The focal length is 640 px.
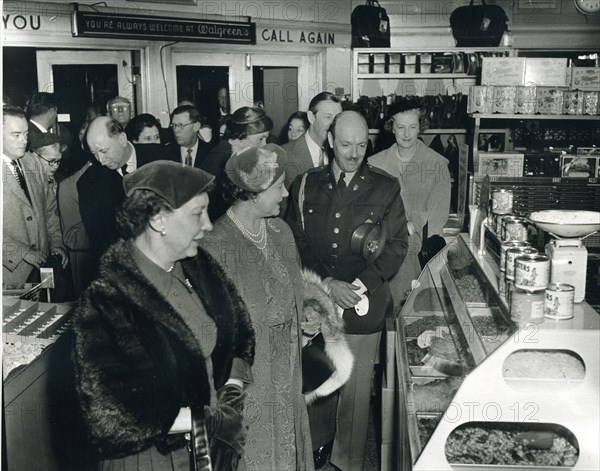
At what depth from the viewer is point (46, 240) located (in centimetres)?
382

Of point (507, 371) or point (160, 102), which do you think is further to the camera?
point (160, 102)

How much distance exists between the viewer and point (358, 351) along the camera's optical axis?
9.71ft

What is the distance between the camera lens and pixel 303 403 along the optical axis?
7.76ft

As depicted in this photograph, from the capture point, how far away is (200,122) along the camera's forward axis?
510 cm

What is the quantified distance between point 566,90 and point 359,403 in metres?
3.01

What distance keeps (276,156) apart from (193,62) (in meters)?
4.26

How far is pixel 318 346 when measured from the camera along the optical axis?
2686mm

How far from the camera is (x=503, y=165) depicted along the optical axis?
4629mm

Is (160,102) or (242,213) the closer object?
(242,213)

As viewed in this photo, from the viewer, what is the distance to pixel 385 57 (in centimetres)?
579

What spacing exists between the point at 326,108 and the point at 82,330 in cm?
264

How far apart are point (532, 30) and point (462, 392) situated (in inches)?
245

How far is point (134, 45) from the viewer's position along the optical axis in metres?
5.80

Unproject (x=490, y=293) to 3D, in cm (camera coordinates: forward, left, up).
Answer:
(220, -66, -20)

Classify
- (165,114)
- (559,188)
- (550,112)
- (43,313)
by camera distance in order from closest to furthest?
(43,313), (559,188), (550,112), (165,114)

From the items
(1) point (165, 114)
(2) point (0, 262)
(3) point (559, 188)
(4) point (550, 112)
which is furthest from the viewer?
(1) point (165, 114)

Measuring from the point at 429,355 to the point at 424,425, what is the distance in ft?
1.60

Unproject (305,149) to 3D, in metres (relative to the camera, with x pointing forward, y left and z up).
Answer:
(3.94, -0.03, 0.53)

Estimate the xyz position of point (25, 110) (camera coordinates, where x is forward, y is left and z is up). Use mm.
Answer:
(5090, 2183, 994)

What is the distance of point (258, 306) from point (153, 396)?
0.62 m

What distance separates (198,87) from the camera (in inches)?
247

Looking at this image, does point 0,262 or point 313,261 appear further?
point 313,261
